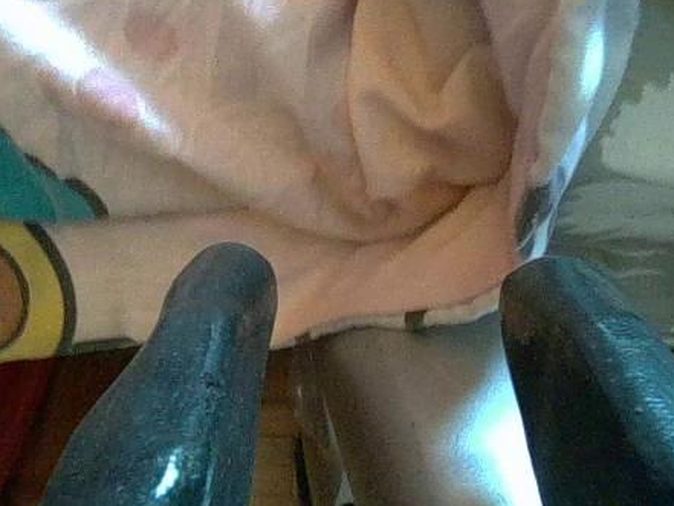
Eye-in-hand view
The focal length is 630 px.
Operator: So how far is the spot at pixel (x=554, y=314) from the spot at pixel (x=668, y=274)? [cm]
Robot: ~20.4 cm
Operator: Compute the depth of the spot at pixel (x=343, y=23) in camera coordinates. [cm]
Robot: It's about 13.9 cm away.
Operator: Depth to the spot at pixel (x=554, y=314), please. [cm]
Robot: Somewhere near 8.2 cm.
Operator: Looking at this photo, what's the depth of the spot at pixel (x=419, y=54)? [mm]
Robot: 130 mm.
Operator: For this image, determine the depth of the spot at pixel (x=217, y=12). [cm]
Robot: I'd say 14.8 cm.
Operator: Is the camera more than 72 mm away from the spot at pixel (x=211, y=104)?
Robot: Yes
